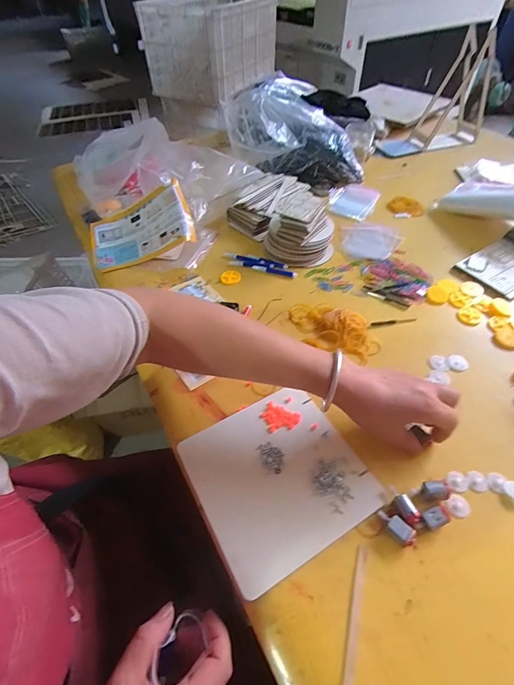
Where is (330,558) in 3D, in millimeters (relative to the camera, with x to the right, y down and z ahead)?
(72, 212, 337)

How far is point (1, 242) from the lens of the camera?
86.12 inches

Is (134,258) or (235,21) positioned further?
(235,21)

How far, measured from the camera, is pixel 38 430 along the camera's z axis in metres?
1.007

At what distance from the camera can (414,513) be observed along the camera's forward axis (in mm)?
350

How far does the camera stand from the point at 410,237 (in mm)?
712

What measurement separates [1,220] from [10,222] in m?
0.090

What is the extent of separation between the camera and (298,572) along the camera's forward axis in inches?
13.01

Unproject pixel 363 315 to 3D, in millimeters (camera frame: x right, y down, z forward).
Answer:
(173, -43, 556)

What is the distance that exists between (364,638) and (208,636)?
139 millimetres

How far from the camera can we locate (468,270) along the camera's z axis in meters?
0.621

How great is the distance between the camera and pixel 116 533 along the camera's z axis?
0.477 meters

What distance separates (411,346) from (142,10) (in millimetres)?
1937

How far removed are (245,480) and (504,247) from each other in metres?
0.664

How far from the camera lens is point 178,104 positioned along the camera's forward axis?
5.795ft

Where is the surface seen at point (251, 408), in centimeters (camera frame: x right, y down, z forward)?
(-0.7, 8.6, 44.7)

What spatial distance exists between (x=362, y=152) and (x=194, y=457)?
0.952 m

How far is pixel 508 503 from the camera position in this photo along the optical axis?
1.212ft

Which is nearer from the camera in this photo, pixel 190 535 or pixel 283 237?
pixel 190 535

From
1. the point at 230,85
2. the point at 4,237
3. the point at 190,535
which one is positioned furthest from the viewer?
the point at 4,237

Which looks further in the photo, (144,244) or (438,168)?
(438,168)

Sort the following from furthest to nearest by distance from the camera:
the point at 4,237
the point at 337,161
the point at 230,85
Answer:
the point at 4,237 → the point at 230,85 → the point at 337,161

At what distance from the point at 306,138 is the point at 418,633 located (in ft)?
3.057
